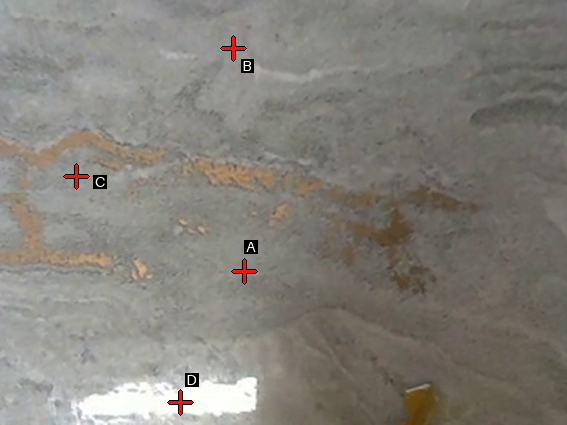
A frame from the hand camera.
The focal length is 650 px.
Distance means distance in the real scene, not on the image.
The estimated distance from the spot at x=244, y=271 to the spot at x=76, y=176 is 2.6cm.
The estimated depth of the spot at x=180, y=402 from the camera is 9.6cm.
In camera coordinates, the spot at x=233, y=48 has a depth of 8.3cm.
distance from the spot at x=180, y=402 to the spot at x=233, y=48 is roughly 5.1cm
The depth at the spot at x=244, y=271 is 8.9cm.
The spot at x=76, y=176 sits 9.2cm from the camera.
